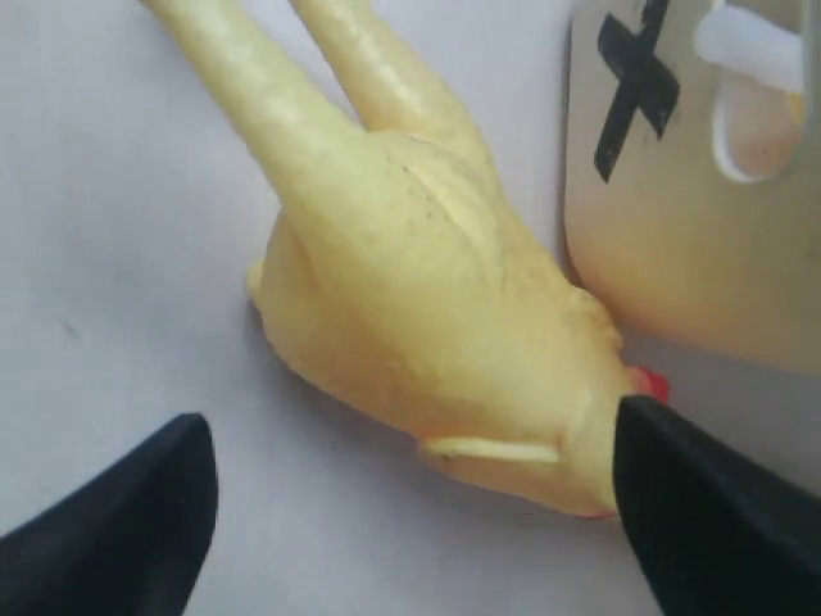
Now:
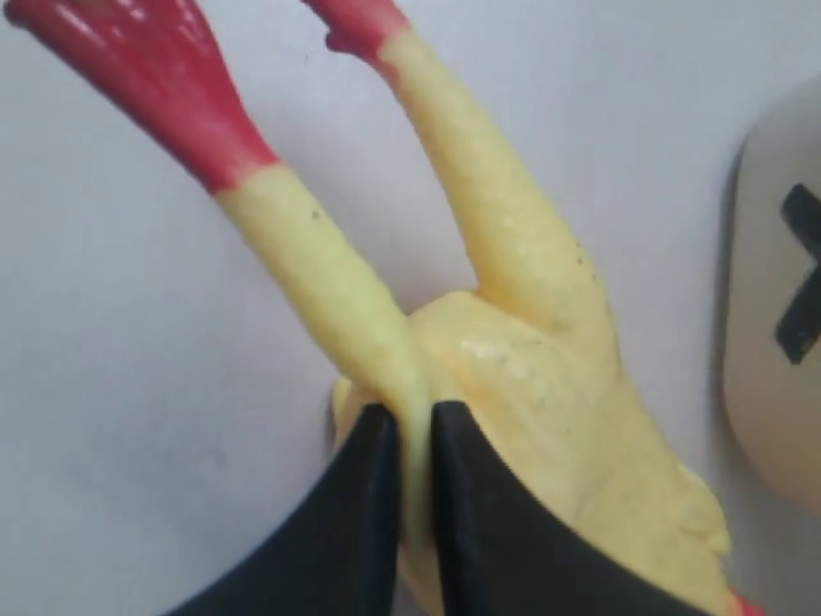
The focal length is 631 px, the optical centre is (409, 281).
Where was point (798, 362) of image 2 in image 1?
[608, 180]
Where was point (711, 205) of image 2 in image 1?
[541, 60]
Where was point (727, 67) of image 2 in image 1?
out of view
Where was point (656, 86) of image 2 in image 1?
out of view
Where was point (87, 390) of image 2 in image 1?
out of view
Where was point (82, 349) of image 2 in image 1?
out of view
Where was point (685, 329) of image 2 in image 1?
[526, 179]
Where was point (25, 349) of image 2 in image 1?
out of view
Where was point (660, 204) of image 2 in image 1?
[492, 62]
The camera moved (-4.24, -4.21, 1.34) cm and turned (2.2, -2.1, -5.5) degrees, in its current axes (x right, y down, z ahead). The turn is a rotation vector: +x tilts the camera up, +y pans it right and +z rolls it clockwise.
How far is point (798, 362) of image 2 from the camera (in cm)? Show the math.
Same point in image 1: (608, 180)
Lens distortion: small
Without the rotation = (608, 180) rotated by (-2.2, 2.1, 5.5) degrees = (640, 224)
Disparity in x = 640 - 798 = -158 px
Pixels from centre = 640 - 409 = 231 px
Depth = (focal length * move right - pixels from centre * move ahead) / disparity = (631 * (-4.24) - 231 * 1.34) / (-158) = (-2675.44 - 309.54) / (-158) = -2984.98 / (-158) = 18.9 cm
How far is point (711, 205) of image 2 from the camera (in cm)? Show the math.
Same point in image 1: (541, 60)
Lens distortion: small
Without the rotation = (541, 60) rotated by (-2.2, 2.1, 5.5) degrees = (583, 100)
Disparity in x = 583 - 711 = -128 px
Pixels from centre = 583 - 409 = 174 px
Depth = (focal length * move right - pixels from centre * move ahead) / disparity = (631 * (-4.24) - 174 * 1.34) / (-128) = (-2675.44 - 233.16) / (-128) = -2908.6 / (-128) = 22.7 cm
